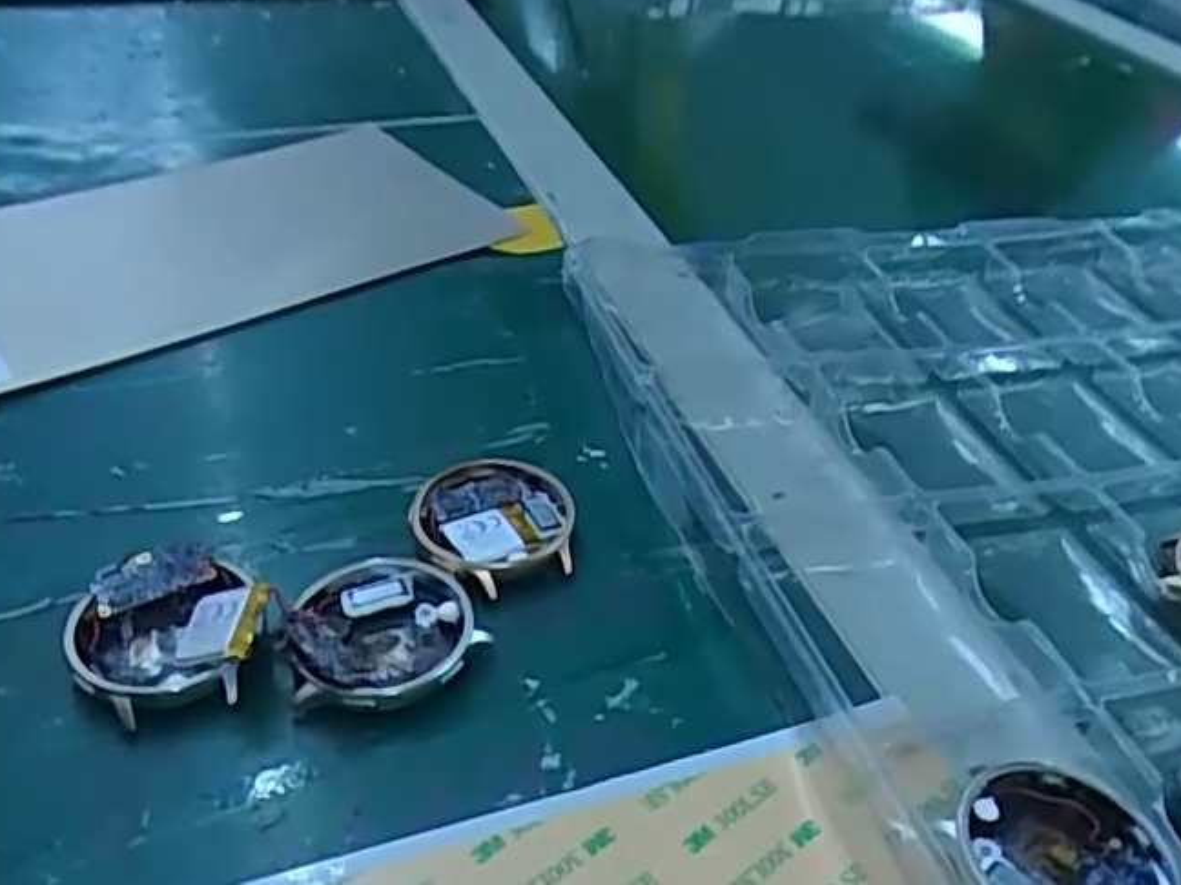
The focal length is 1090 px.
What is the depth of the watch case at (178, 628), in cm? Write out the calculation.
Edges: (63, 628), (262, 628)
True span ≈ 4.7 cm
Span in pixels = 262 − 63 = 199 px
Distance = focal length × true span / span in pixels = 1090 × 4.7 / 199 = 25.7 cm
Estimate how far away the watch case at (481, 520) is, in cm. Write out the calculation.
Edges: (407, 520), (576, 520)
True span ≈ 4.7 cm
Span in pixels = 576 − 407 = 169 px
Distance = focal length × true span / span in pixels = 1090 × 4.7 / 169 = 30.3 cm
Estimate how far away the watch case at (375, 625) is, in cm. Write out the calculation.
Edges: (284, 637), (492, 637)
True span ≈ 5.1 cm
Span in pixels = 492 − 284 = 208 px
Distance = focal length × true span / span in pixels = 1090 × 5.1 / 208 = 26.7 cm
